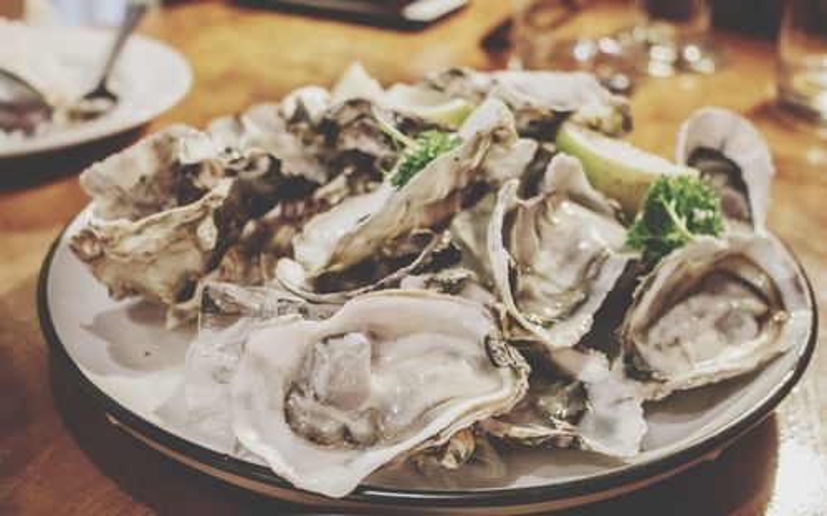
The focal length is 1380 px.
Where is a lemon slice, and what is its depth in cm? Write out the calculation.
Location: (616, 164)
Endpoints: (558, 136), (697, 172)
Apparent size = √((697 − 558)² + (172 − 136)²) = 144 px
Physical size ≈ 5.8 cm
Depth = focal length × physical size / apparent size = 1380 × 5.8 / 144 = 55.6 cm
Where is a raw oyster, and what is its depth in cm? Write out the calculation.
Location: (368, 384)
Endpoints: (235, 420), (513, 351)
Apparent size = √((513 − 235)² + (420 − 351)²) = 286 px
Physical size ≈ 8.9 cm
Depth = focal length × physical size / apparent size = 1380 × 8.9 / 286 = 42.9 cm
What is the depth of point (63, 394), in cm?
51.0
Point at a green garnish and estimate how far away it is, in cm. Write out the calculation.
Location: (674, 215)
Endpoints: (631, 247), (712, 189)
Apparent size = √((712 − 631)² + (247 − 189)²) = 100 px
Physical size ≈ 3.7 cm
Depth = focal length × physical size / apparent size = 1380 × 3.7 / 100 = 51.1 cm
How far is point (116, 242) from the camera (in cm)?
49.4
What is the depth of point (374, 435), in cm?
42.7
